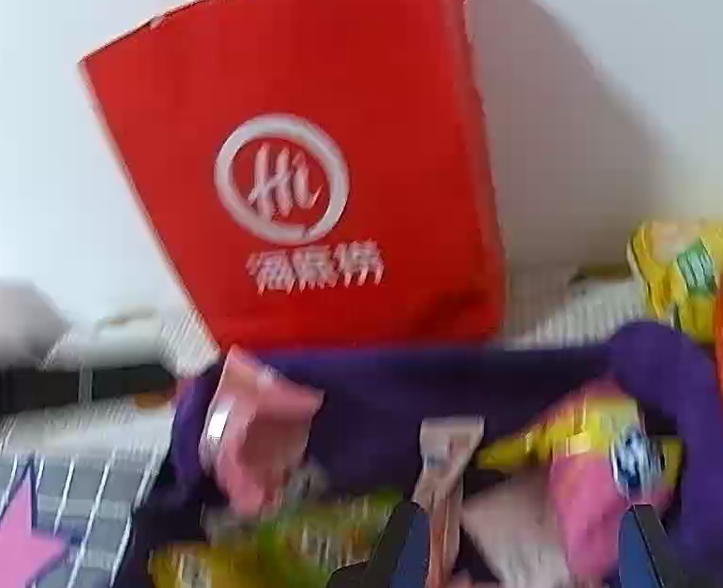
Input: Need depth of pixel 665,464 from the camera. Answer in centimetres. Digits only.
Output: 24.2
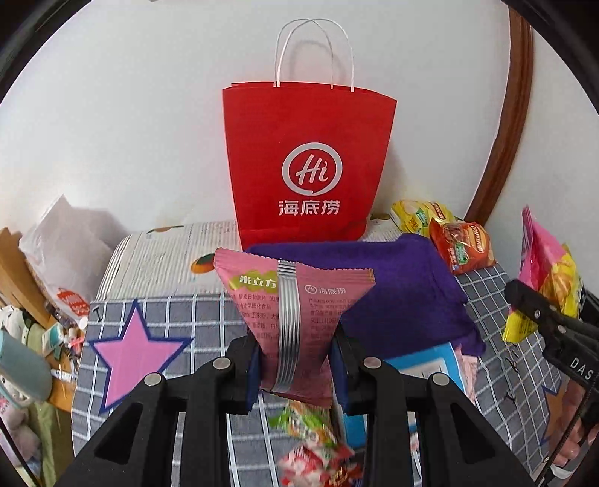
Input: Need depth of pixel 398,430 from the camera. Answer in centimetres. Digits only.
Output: 4.1
